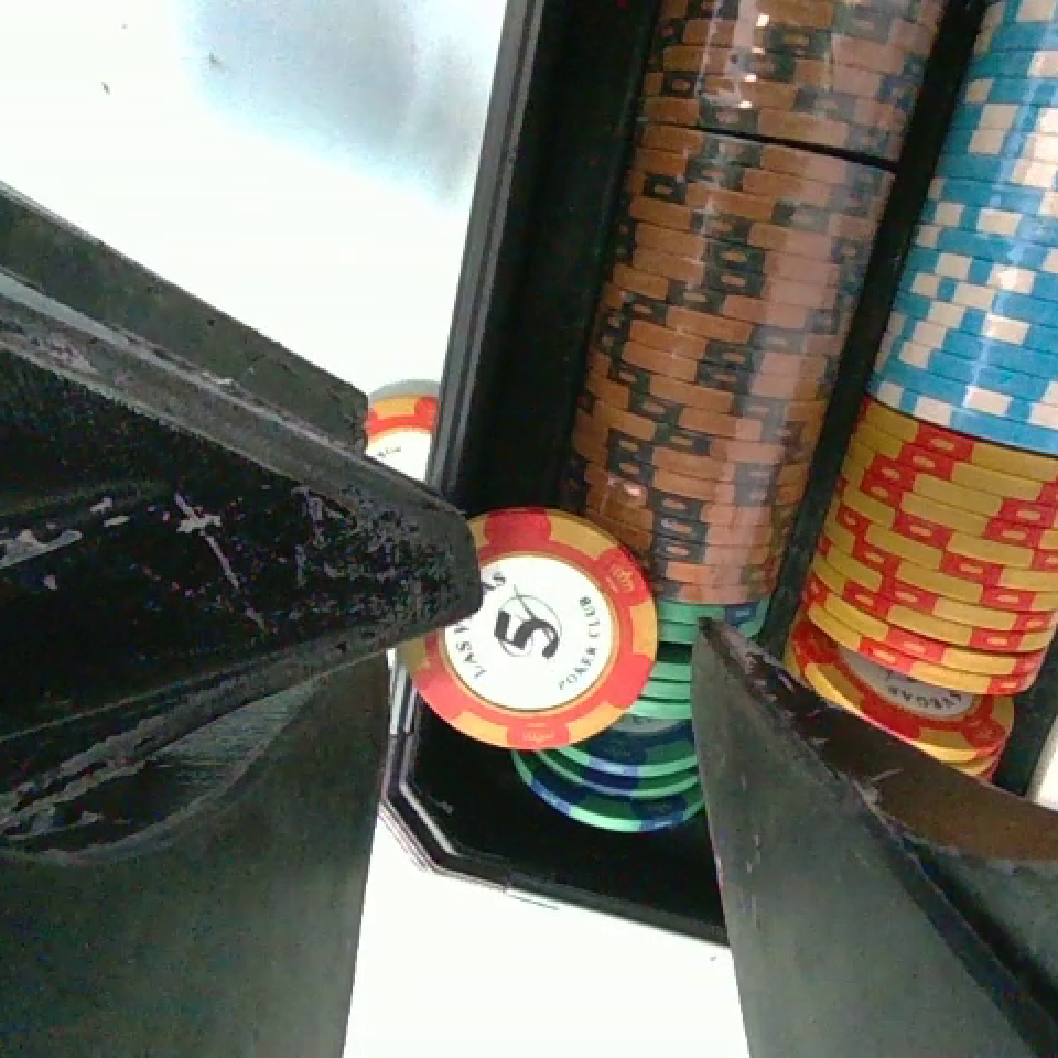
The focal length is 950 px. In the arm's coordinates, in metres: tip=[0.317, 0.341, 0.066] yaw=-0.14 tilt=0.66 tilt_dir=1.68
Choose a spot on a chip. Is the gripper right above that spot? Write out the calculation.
Chip: at (530, 673)
Going straight down, the gripper lands at: (537, 641)
Gap right in the image ~ 0.000 m
Gap up in the image ~ -0.004 m
Image right, in the arm's axes = (cos(yaw), sin(yaw)) = (cos(-0.14), sin(-0.14)) = (0.990, -0.140)
Image up, in the arm's axes = (-sin(yaw), cos(yaw)) = (0.140, 0.990)
Move = gap right * image right + gap up * image up = 0.000 * (0.990, -0.140) + (-0.004) * (0.140, 0.990) = (-0.001, -0.004) m
New position = tip + move = (0.317, 0.341) + (-0.001, -0.004) = (0.316, 0.337) m
Distance to move = sqrt((-0.001)**2 + (-0.004)**2) = 0.004 m
Lined up (within 0.02 m)? 0.004 < 0.02, so yes
